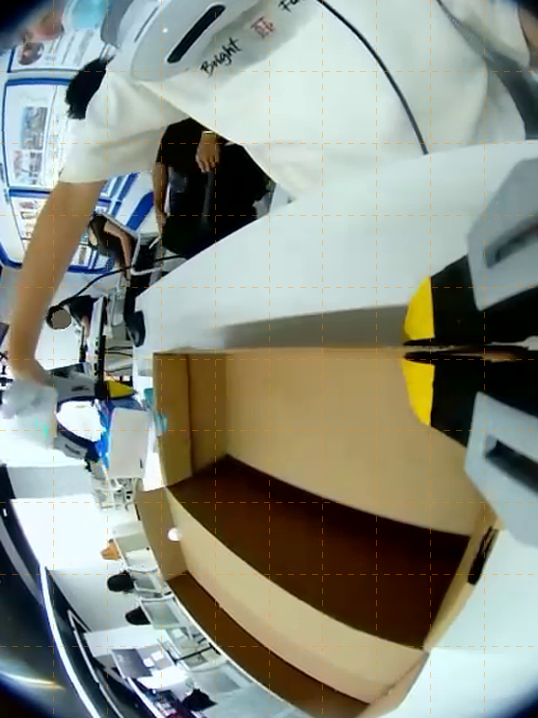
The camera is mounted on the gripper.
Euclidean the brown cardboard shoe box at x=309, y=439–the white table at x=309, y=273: 5.8 inches
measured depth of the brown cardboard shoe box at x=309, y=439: 8.5 inches
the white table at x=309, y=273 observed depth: 9.3 inches
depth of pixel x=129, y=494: 140.0 inches
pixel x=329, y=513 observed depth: 7.6 inches
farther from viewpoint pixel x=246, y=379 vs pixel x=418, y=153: pixel x=246, y=379
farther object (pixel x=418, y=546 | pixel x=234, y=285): pixel x=234, y=285
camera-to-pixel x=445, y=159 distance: 5.1 inches
